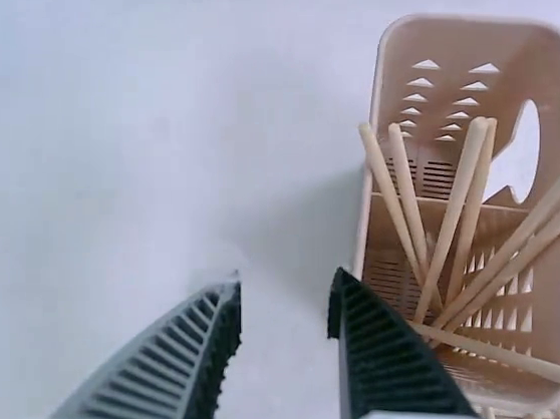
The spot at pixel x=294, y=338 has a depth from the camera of 13 inches.
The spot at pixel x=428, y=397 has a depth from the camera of 3 inches.
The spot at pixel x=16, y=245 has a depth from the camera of 15 inches.
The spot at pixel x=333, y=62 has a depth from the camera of 14 inches.
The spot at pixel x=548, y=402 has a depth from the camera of 6 inches.
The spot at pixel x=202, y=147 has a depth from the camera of 14 inches.
